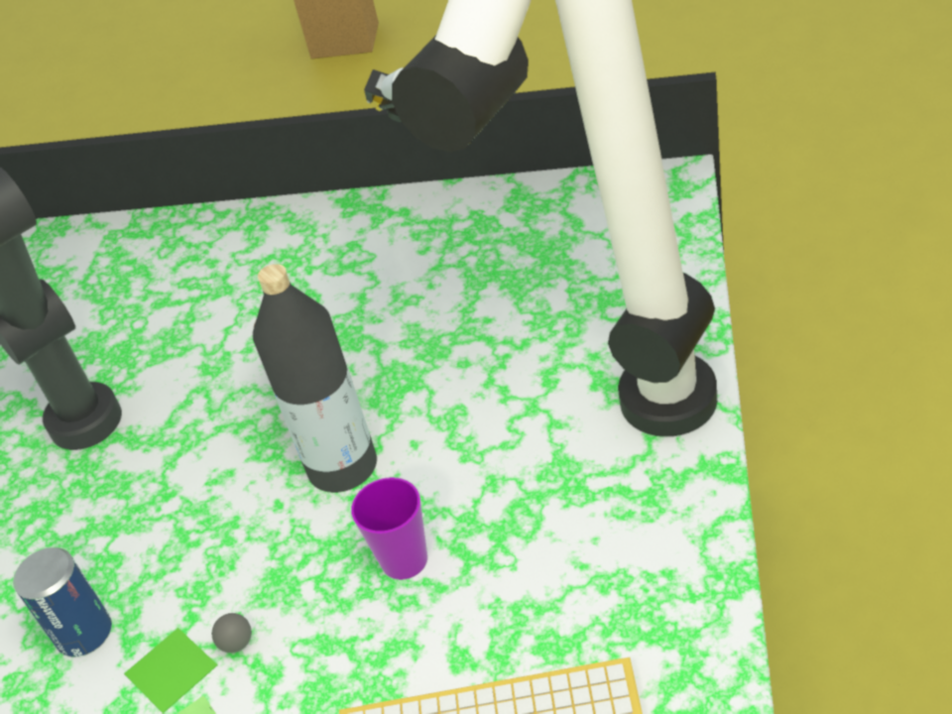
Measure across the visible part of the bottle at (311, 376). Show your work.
Actual span ≈ 8.4 cm
Endpoints: (274, 391), (345, 363)
Span in the image = sqrt((345 - 274)^2 + (391 - 363)^2) = 76 px
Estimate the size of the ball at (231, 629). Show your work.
Actual span ≈ 4.2 cm
Endpoints: (231, 613), (231, 653)
Span in the image = 653 - 613 = 40 px
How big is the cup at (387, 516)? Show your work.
Actual span ≈ 11.3 cm
Endpoints: (382, 478), (395, 578)
Span in the image = sqrt((395 - 382)^2 + (578 - 478)^2) = 101 px
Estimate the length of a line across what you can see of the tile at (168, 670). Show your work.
Actual span ≈ 7.4 cm
Endpoints: (143, 693), (197, 645)
Span in the image = sqrt((197 - 143)^2 + (693 - 645)^2) = 72 px
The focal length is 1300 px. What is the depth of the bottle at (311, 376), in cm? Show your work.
Depth = focal length * actual span / span in the image = 1300 * 8.4 / 76 = 143.7 cm
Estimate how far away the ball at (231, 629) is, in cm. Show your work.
Depth = focal length * actual span / span in the image = 1300 * 4.2 / 40 = 136.5 cm
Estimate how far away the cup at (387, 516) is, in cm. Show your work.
Depth = focal length * actual span / span in the image = 1300 * 11.3 / 101 = 145.4 cm
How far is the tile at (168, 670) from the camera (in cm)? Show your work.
Depth = focal length * actual span / span in the image = 1300 * 7.4 / 72 = 133.6 cm
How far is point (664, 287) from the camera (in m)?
1.391
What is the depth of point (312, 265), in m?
1.855
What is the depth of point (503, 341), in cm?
167.9
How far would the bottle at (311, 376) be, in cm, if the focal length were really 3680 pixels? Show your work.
Depth = focal length * actual span / span in the image = 3680 * 8.4 / 76 = 406.7 cm
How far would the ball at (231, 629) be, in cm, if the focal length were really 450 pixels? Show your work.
Depth = focal length * actual span / span in the image = 450 * 4.2 / 40 = 47.2 cm
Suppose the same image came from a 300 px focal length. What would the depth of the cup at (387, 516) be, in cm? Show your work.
Depth = focal length * actual span / span in the image = 300 * 11.3 / 101 = 33.6 cm
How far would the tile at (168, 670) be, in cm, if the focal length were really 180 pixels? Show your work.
Depth = focal length * actual span / span in the image = 180 * 7.4 / 72 = 18.5 cm
